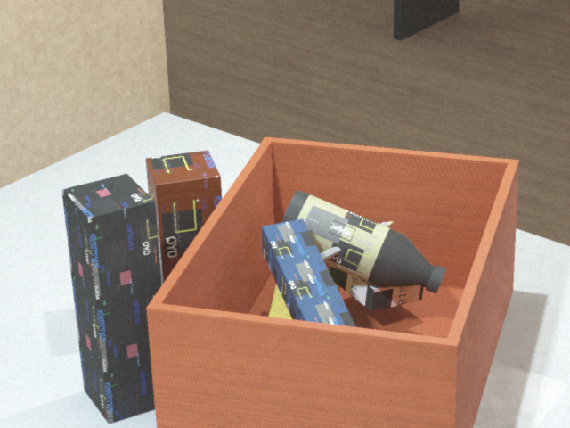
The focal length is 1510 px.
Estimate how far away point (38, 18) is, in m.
2.040
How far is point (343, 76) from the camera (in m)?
4.539
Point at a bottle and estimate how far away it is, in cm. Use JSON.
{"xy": [363, 245], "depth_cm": 164.2}
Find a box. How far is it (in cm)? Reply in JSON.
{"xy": [113, 291], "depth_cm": 150.8}
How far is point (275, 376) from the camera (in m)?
1.442
